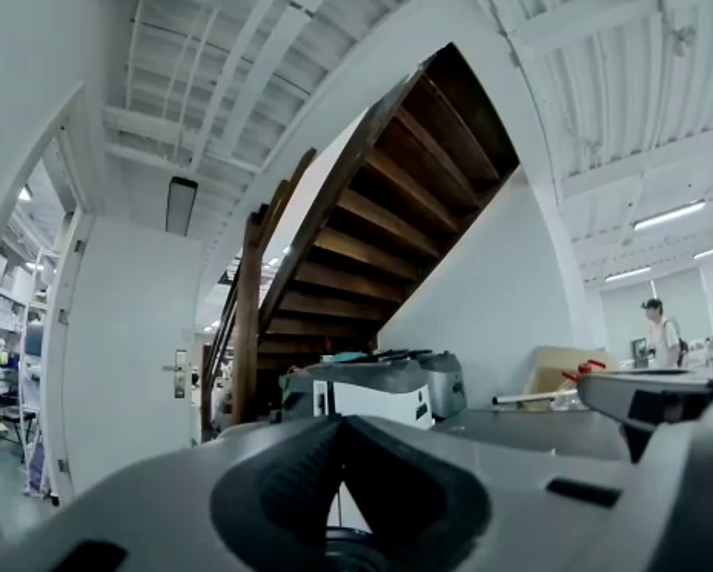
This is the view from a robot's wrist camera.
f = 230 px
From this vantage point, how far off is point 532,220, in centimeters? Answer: roughly 157.5 cm
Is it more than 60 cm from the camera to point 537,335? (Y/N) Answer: Y
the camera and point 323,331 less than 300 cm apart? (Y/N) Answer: Y
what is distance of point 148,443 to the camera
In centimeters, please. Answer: roughly 95.4 cm
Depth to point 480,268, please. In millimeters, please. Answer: roughly 1813 mm
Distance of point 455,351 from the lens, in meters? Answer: roughly 1.840 m
